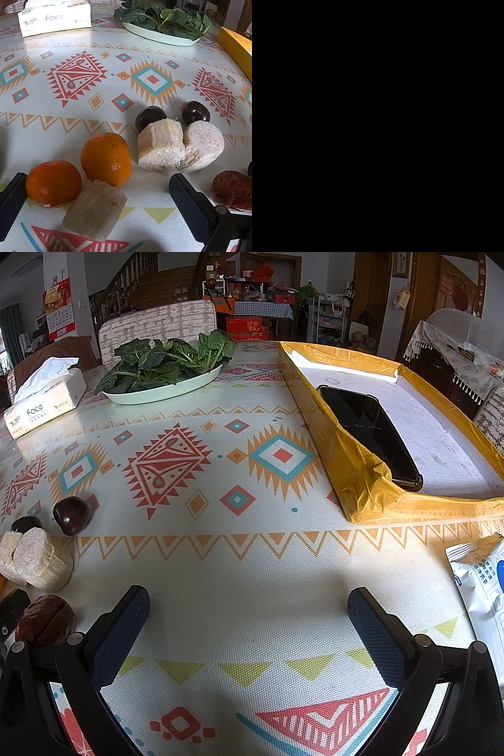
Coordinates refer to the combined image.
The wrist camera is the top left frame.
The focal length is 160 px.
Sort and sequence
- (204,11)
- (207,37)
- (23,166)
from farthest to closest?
(204,11) → (207,37) → (23,166)

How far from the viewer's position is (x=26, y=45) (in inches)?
8.85

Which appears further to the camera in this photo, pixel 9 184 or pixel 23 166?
pixel 23 166

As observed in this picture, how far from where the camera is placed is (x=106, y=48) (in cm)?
22.8

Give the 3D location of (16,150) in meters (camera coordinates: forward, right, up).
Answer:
(0.116, -0.091, -0.021)

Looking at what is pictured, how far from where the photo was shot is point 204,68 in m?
0.23

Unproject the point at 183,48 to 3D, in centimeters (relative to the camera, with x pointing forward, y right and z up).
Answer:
(26.8, 11.1, 14.2)

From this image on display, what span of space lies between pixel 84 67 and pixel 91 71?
0.01 meters

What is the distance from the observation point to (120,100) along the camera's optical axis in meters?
0.16

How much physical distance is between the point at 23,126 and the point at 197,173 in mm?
160

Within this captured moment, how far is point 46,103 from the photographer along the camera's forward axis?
15.0 cm

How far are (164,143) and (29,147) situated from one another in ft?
0.35

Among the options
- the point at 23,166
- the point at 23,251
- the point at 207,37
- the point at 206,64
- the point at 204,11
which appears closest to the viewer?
the point at 23,251

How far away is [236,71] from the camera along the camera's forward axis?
0.26 metres

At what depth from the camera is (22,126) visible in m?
0.13

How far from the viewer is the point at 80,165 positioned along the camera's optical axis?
118 mm

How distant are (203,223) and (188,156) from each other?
0.05 meters

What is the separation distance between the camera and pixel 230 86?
21.9 centimetres

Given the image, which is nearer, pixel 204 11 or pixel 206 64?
pixel 206 64

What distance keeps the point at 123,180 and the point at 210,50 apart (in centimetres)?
32.7

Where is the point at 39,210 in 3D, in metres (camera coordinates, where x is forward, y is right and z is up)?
(0.092, -0.058, -0.060)

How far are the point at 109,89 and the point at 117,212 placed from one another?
0.410ft

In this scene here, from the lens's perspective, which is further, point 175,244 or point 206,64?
point 206,64
